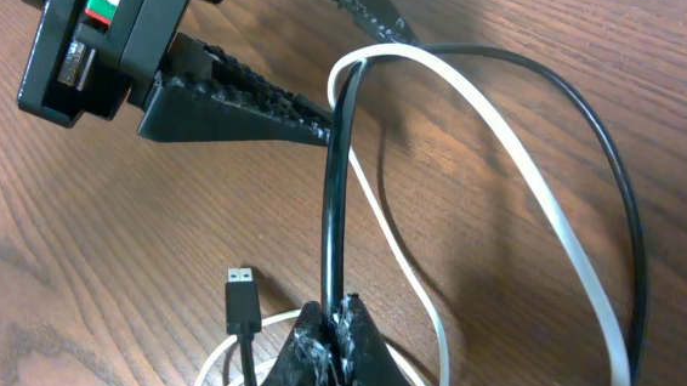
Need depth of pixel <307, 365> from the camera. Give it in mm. 70 millimeters
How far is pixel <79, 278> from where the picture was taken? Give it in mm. 215 millimeters
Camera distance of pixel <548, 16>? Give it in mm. 224 millimeters
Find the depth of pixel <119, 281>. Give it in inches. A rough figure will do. 8 inches
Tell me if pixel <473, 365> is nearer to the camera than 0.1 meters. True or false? false
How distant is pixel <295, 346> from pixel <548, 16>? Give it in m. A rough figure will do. 0.23 meters
